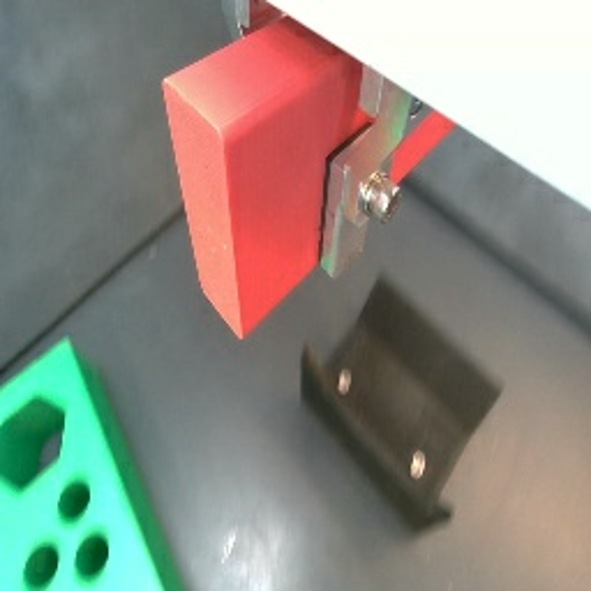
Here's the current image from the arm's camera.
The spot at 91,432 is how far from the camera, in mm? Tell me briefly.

The spot at 91,432 sits 260 mm from the camera.

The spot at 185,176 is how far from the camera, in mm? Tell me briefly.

The spot at 185,176 sits 109 mm from the camera.

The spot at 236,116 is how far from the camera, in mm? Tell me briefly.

The spot at 236,116 sits 89 mm from the camera.

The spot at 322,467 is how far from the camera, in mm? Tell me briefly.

The spot at 322,467 sits 295 mm from the camera.

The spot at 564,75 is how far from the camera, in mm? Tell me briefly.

The spot at 564,75 sits 60 mm from the camera.

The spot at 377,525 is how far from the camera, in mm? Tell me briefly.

The spot at 377,525 sits 278 mm from the camera.

